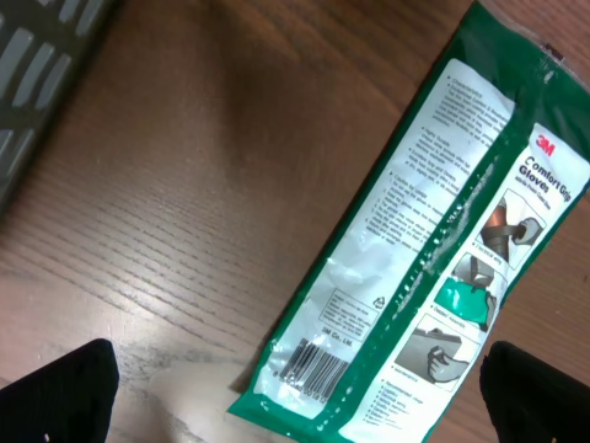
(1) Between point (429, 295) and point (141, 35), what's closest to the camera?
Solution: Point (141, 35), by the look of it.
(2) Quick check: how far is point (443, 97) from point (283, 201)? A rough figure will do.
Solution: ~12 cm
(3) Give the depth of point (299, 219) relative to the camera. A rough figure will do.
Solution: Looks like 25 cm.
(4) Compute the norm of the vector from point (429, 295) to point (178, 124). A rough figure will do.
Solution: ~19 cm
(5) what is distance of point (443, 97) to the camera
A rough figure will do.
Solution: Estimated at 24 cm.
